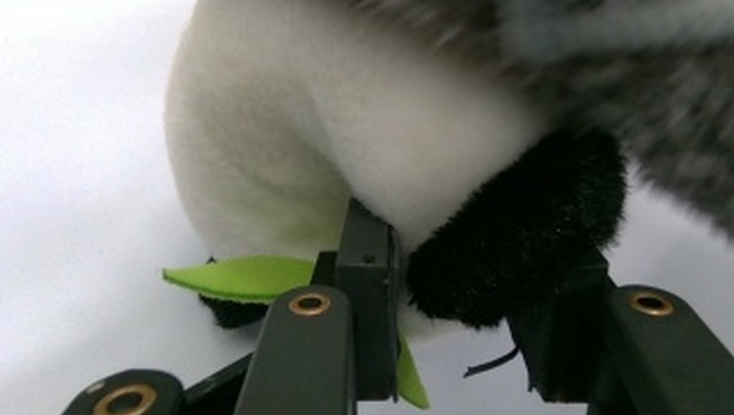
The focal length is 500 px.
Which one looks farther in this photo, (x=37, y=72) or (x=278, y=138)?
(x=37, y=72)

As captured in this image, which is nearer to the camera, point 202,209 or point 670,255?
point 202,209

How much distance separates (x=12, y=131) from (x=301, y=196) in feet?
0.460

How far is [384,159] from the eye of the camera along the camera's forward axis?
82 millimetres

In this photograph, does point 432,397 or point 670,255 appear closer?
point 432,397

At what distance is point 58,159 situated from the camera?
0.184 meters

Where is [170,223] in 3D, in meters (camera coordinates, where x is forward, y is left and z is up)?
(0.178, 0.067, -0.005)

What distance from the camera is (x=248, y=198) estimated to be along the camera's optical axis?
0.375ft

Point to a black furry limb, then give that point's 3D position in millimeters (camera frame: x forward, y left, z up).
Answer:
(528, 223), at (74, -25, -2)

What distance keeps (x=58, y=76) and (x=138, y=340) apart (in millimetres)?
117

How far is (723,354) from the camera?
58 mm

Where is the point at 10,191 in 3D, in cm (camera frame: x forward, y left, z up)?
(17.3, 11.7, 0.5)

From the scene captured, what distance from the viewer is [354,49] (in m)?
0.093

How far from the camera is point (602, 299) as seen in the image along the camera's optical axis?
0.073 m

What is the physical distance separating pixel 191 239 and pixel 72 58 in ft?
0.329

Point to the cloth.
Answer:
[677,72]

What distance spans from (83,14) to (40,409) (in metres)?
0.168

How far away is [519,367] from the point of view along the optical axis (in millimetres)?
171

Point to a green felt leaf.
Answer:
[235, 276]

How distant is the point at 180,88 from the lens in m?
0.102
